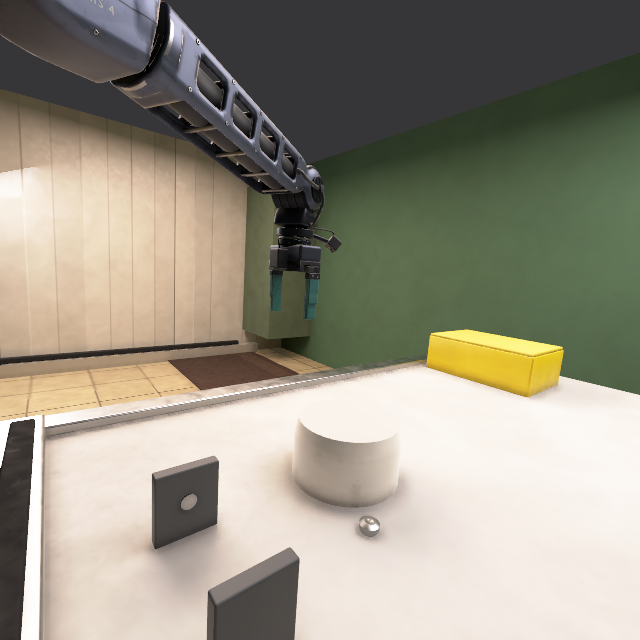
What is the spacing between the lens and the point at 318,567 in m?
0.57

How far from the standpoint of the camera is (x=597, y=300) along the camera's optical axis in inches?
95.58

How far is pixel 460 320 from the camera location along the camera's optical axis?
3.24 metres

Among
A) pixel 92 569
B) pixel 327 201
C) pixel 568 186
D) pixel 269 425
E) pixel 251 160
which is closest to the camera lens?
pixel 251 160

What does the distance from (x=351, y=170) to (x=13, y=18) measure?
4431 millimetres

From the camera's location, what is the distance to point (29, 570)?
0.49 metres

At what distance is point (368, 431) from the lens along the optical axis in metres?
0.76

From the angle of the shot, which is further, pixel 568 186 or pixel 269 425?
pixel 568 186

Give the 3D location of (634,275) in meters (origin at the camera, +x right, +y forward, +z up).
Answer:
(2.084, 2.270, 0.295)

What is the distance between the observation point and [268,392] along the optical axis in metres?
1.32

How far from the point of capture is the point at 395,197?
3791 mm

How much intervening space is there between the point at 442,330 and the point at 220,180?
3.56 meters

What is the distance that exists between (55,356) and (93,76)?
446.7 cm

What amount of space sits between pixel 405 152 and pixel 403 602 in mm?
3932

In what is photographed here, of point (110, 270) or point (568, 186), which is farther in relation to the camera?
point (110, 270)

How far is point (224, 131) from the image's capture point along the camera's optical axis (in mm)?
414

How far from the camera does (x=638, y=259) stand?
2.25 metres

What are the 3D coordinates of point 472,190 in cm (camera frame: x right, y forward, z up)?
(138.3, 310.8, 117.5)

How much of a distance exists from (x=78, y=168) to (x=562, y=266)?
480.9 cm

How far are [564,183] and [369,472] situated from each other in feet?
9.37

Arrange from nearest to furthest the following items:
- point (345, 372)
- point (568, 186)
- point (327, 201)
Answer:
point (345, 372) → point (568, 186) → point (327, 201)

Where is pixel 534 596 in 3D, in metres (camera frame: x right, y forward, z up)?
(0.340, 0.542, -0.438)

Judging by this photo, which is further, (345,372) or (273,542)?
(345,372)
